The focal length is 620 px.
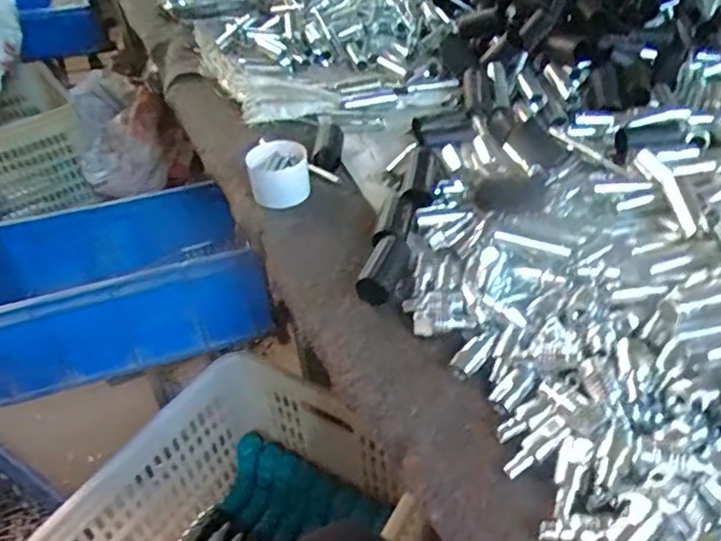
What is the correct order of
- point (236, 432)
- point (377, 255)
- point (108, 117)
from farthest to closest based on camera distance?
point (108, 117) → point (236, 432) → point (377, 255)

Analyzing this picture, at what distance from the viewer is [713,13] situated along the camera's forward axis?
3.029ft

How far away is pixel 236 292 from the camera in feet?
2.681

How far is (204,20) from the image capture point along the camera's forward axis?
1.114 meters

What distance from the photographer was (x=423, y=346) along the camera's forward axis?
521 millimetres

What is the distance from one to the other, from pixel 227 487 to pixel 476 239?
0.666m

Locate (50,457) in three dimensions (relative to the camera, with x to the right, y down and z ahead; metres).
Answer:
(-0.606, 0.366, 1.244)

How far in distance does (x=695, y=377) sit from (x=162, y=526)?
764mm

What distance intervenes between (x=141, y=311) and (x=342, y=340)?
38.4 cm

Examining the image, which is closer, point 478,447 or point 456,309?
point 478,447

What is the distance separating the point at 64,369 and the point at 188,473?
232mm

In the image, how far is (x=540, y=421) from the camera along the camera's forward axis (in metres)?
0.442

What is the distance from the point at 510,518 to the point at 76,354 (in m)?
0.630

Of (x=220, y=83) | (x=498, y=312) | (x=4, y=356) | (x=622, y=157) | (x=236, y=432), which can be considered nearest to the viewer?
(x=498, y=312)

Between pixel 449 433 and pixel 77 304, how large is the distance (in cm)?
53.0

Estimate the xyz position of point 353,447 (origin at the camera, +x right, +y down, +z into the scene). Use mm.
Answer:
(-10, 253, 890)

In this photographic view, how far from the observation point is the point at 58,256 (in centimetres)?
97.4

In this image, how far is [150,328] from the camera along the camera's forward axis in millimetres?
831

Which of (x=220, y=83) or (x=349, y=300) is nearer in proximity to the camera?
(x=349, y=300)

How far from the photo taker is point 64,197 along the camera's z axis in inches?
65.93

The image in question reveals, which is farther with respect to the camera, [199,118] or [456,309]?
[199,118]

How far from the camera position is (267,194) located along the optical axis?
685mm

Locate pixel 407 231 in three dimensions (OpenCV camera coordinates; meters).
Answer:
(0.046, -0.039, 0.617)
